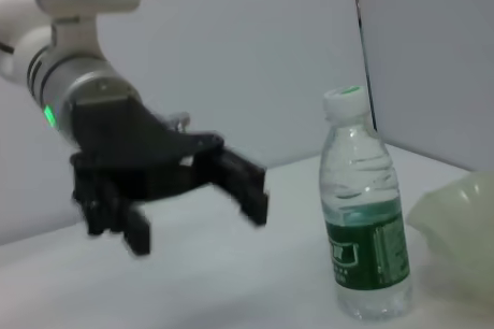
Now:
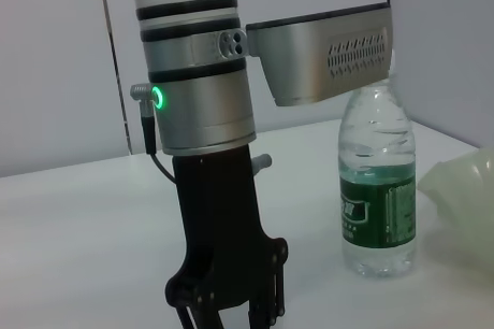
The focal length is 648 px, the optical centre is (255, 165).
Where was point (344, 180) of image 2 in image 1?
[329, 223]
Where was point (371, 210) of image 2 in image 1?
[360, 251]
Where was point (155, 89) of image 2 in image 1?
moved
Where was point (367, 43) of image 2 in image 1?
moved
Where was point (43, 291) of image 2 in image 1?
out of view
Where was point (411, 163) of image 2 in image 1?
[396, 199]
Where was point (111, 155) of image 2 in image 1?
hidden
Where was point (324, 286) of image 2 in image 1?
out of view
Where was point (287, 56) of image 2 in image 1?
moved
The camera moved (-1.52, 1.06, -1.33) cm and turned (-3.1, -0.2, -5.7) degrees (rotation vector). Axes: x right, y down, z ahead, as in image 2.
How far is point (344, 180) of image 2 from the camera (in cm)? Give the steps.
Match in image 1: (329, 223)
Lens distortion: small
Without the rotation = (329, 223) rotated by (3.1, 0.2, 5.7) degrees = (327, 195)
Shift in x = 327 - 344 = -17 px
Pixels from centre = 327 - 255 = 72 px
Depth = (focal length × move right - pixels from centre × move ahead) / shift = (648 × (-1.52) - 72 × (-1.33)) / (-17) = (-984.96 - (-95.76)) / (-17) = -889.2 / (-17) = 52.3 cm
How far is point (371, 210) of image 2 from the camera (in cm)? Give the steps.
Match in image 1: (360, 251)
Lens distortion: small
Without the rotation = (360, 251) rotated by (3.1, 0.2, 5.7) degrees = (354, 226)
Shift in x = 354 - 371 = -17 px
Pixels from centre = 354 - 255 = 99 px
Depth = (focal length × move right - pixels from centre × move ahead) / shift = (648 × (-1.52) - 99 × (-1.33)) / (-17) = (-984.96 - (-131.67)) / (-17) = -853.29 / (-17) = 50.2 cm
